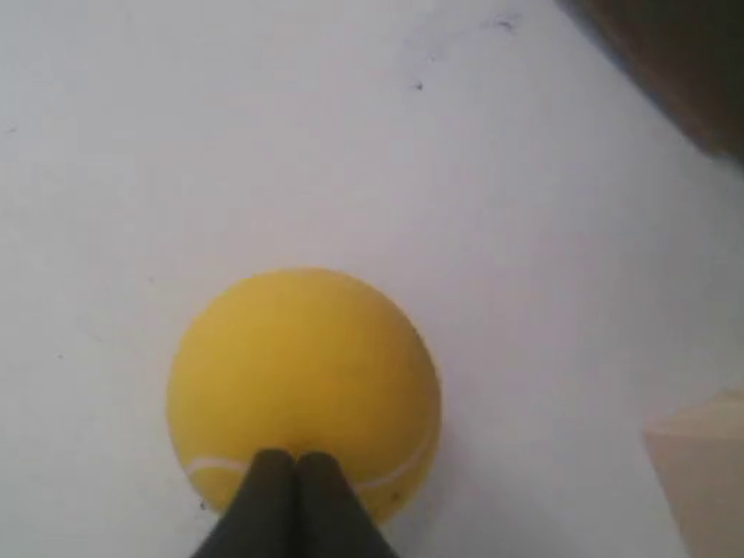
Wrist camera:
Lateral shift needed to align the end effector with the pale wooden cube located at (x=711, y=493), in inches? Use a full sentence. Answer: To line the gripper up with the pale wooden cube located at (x=711, y=493), it needs to move 4.1 in right.
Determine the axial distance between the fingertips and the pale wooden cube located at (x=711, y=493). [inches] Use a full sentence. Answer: For the fingertips to be even with the pale wooden cube located at (x=711, y=493), the arm must advance 1.9 in.
